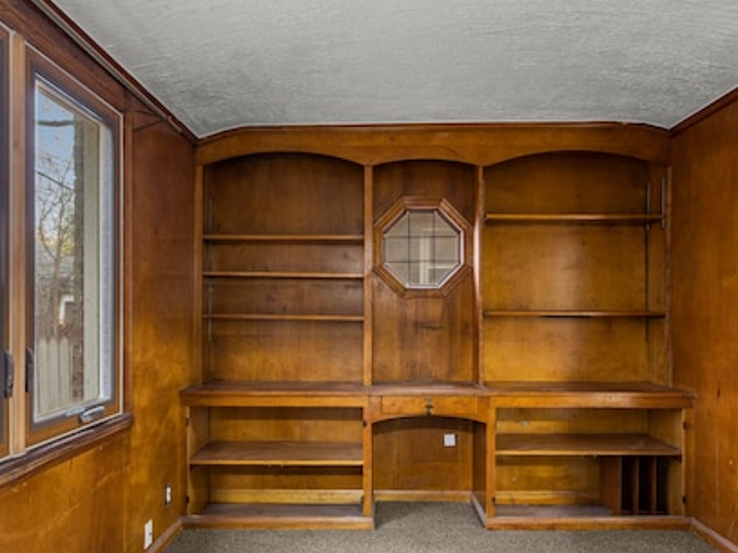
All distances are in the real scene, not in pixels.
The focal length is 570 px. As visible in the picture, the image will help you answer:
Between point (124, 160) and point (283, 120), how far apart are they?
1.08 metres

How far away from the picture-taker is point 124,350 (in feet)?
9.16

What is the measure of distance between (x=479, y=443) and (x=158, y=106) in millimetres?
2845

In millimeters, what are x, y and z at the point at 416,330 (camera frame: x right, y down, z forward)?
(334, 390, 4019)

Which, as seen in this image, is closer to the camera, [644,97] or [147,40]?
[147,40]

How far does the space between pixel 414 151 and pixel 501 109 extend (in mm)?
596

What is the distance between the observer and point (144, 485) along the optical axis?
2.93 meters

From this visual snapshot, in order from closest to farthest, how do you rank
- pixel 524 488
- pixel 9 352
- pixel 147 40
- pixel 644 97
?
pixel 9 352 < pixel 147 40 < pixel 644 97 < pixel 524 488

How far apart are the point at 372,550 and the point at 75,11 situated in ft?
9.56

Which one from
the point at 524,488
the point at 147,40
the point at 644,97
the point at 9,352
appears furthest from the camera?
the point at 524,488

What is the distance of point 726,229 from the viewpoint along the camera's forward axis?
10.4 ft

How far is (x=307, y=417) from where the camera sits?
392 centimetres

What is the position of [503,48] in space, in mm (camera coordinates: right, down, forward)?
(591, -996, 2591)

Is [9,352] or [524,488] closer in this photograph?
[9,352]

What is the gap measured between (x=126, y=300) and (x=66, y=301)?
385mm

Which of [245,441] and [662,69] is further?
[245,441]

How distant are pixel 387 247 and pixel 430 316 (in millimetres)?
572

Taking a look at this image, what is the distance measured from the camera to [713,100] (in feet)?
10.7

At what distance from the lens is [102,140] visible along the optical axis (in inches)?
109

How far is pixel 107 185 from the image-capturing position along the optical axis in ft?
9.12

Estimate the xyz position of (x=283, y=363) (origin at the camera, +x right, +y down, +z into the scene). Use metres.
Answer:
(-0.59, 0.61, 3.98)

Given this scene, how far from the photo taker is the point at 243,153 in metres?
3.78

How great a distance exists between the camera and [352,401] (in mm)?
3505
